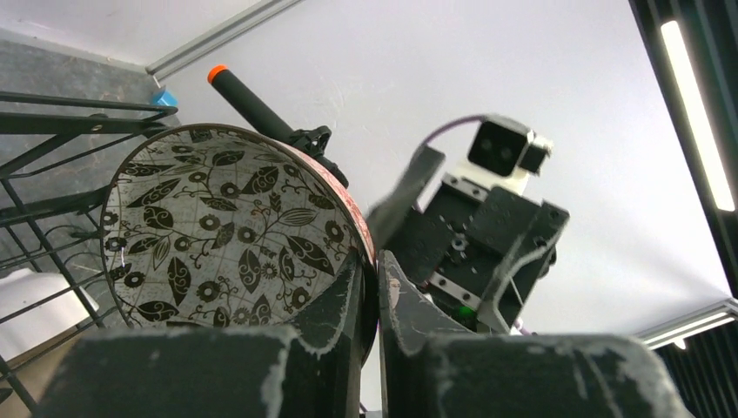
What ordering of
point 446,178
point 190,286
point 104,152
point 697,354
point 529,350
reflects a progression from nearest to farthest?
1. point 529,350
2. point 190,286
3. point 446,178
4. point 104,152
5. point 697,354

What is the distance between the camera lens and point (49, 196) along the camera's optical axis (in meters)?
0.43

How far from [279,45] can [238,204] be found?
69.9 centimetres

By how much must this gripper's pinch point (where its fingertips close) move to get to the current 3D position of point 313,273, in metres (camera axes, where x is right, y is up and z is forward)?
(-0.028, -0.012, 0.034)

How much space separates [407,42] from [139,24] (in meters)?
0.48

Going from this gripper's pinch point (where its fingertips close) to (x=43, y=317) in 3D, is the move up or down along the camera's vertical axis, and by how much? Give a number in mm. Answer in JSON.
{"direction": "down", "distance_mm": 66}

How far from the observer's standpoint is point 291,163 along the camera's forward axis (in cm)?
16.1

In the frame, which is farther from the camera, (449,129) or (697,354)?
(697,354)

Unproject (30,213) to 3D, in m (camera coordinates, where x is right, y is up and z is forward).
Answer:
(-0.339, -0.004, 0.367)

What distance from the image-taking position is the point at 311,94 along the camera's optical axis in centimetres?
79.3

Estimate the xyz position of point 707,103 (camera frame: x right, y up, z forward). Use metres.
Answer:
(1.681, 0.539, 1.879)

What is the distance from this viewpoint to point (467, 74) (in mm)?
768

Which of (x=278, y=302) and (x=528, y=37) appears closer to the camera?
(x=278, y=302)

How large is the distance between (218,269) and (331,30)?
0.70 metres

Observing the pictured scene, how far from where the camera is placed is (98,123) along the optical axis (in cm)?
21.6

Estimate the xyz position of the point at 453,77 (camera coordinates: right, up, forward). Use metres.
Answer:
(0.162, 0.273, 0.771)

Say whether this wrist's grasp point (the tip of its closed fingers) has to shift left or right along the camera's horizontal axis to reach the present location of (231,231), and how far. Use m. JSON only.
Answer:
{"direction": "left", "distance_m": 0.068}

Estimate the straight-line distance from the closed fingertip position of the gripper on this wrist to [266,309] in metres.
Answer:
0.07

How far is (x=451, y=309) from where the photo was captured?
27.0 cm

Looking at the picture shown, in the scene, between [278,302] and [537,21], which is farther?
[537,21]

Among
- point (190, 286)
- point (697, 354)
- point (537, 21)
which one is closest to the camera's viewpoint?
point (190, 286)

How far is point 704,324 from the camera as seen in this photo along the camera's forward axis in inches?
31.04

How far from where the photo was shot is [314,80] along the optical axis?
78.7 centimetres

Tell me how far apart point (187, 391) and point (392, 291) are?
0.07 metres

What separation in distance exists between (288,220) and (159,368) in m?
0.15

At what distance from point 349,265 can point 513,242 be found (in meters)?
0.17

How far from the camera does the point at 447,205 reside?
306 millimetres
